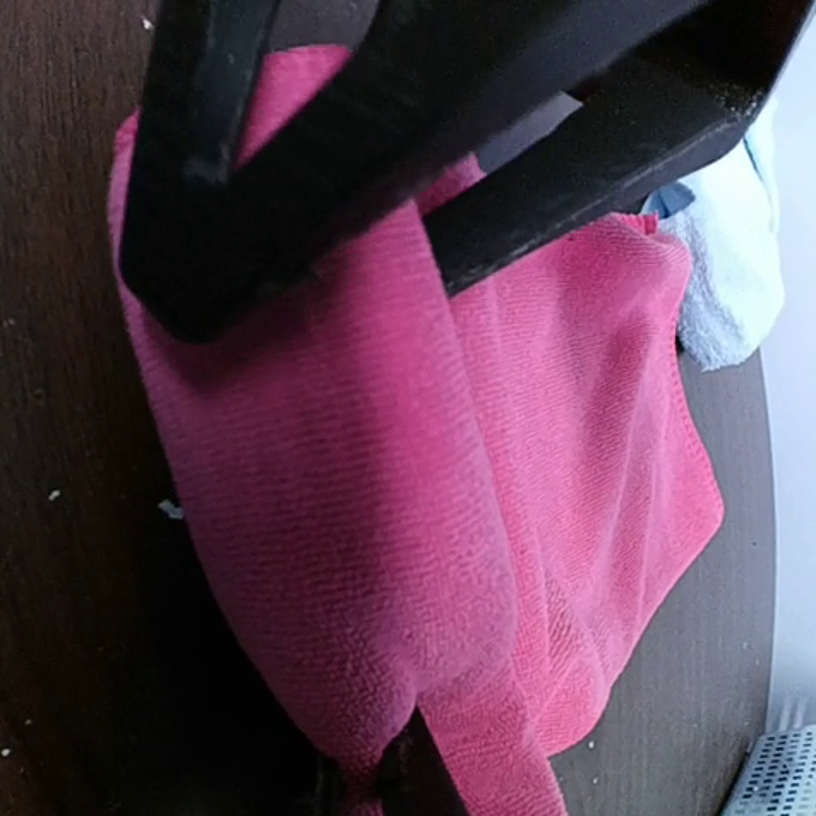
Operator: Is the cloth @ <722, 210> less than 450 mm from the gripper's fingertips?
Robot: Yes.
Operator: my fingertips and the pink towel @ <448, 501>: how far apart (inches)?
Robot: Measured from the fingertips, the pink towel @ <448, 501> is 1.9 in away.
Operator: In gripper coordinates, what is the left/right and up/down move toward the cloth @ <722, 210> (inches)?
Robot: The in-plane displacement from the gripper axis to the cloth @ <722, 210> amounts to 6.9 in right and 3.2 in up.
